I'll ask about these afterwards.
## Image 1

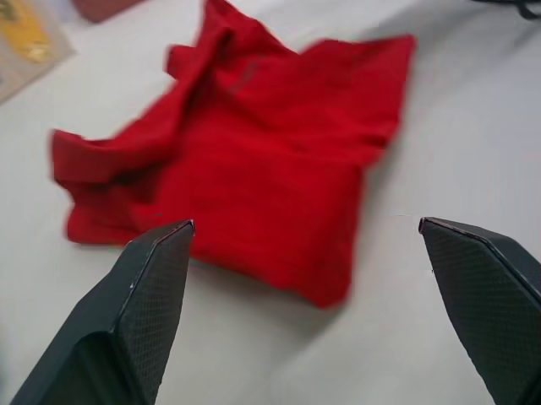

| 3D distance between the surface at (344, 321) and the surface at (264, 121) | 13.0 cm |
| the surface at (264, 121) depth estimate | 21.3 cm |
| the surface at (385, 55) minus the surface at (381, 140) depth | 6.4 cm |
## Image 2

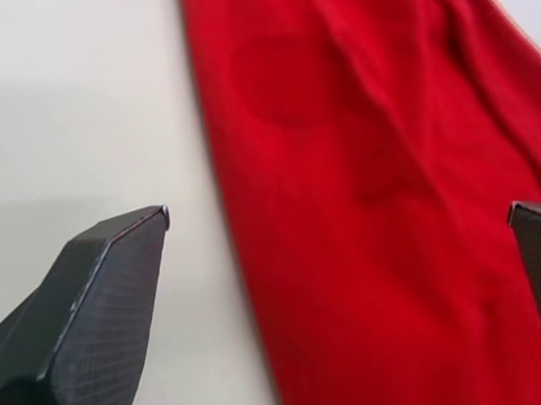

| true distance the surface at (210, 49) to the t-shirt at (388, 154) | 7.5 cm |
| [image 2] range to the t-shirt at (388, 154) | 16.1 cm |
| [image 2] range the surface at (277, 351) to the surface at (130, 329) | 5.4 cm |
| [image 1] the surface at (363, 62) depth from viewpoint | 24.6 cm |
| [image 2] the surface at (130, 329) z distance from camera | 7.8 cm |
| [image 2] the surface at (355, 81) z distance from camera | 17.1 cm |
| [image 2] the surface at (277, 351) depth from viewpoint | 12.4 cm |
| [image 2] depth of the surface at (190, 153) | 15.2 cm |
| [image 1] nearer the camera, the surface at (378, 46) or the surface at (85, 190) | The surface at (85, 190) |
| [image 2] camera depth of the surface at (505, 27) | 24.2 cm |
